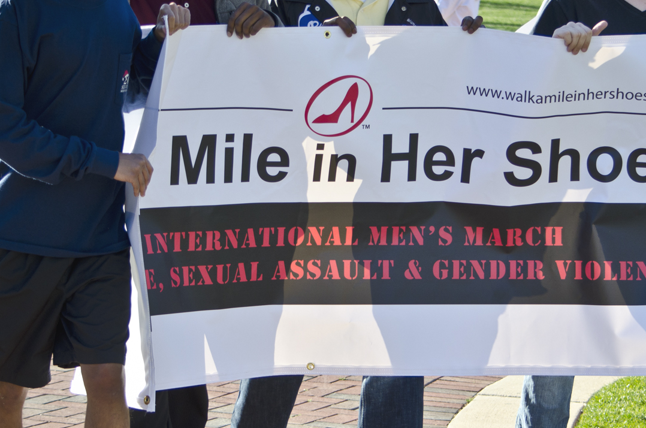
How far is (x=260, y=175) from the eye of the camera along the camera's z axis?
394 cm

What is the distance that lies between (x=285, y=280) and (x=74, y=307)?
0.70 metres

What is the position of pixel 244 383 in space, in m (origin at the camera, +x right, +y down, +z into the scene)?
(-0.28, 0.61, 4.45)

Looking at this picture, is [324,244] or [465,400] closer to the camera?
[324,244]

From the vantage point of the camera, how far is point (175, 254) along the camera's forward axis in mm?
3795

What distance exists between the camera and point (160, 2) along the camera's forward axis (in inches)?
161

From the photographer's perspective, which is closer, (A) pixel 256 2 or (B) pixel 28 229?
(B) pixel 28 229

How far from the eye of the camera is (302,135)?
3.97 m

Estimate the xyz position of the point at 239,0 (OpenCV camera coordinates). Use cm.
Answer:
(-28, -71, 410)

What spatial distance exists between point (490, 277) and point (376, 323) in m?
0.41

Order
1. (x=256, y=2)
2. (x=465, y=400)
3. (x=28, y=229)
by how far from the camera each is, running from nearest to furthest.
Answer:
(x=28, y=229)
(x=256, y=2)
(x=465, y=400)

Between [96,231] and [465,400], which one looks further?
[465,400]

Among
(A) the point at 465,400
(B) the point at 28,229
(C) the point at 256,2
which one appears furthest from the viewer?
(A) the point at 465,400

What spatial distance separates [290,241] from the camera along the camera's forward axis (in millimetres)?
3960

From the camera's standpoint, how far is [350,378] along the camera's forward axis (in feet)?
21.2

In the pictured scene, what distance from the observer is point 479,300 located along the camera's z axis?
401cm

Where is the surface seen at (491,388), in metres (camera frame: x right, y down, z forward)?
(0.85, 0.89, 6.16)

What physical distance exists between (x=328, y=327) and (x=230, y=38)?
978mm

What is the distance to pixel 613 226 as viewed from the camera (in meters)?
4.03

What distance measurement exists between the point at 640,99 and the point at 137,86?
166 centimetres

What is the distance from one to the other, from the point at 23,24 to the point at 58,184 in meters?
0.46

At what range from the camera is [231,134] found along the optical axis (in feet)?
12.8

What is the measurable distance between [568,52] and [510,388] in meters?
2.53
